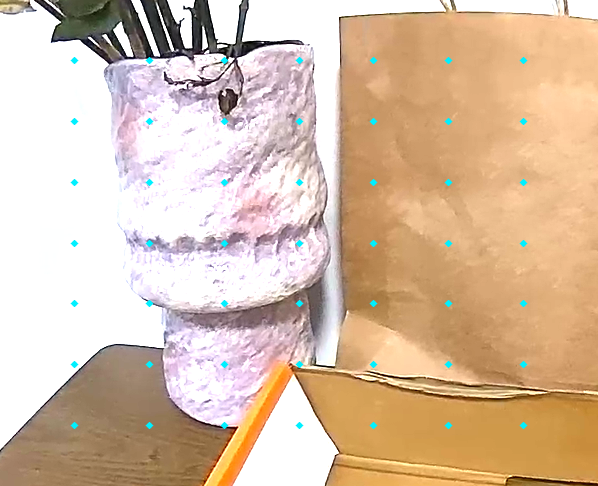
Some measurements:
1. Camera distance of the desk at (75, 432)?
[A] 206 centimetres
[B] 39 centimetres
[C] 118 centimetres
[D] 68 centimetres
B
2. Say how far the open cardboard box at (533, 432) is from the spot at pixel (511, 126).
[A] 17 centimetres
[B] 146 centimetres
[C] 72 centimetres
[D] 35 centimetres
A
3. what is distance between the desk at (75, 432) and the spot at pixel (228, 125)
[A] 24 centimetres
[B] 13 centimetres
A
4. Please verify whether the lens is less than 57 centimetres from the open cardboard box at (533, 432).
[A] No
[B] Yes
B
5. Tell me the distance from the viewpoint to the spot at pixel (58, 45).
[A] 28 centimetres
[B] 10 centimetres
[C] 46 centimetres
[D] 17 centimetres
C
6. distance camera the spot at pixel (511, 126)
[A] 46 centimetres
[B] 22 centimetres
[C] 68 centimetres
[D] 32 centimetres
D
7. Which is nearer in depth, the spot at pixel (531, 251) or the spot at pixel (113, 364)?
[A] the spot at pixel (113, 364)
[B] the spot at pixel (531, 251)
B
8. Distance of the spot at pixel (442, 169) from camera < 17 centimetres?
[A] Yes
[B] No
B
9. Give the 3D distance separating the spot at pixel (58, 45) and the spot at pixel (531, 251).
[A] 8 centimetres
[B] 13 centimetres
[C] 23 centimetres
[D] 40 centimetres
D
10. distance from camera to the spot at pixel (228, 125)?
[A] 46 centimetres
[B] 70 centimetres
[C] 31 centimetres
C
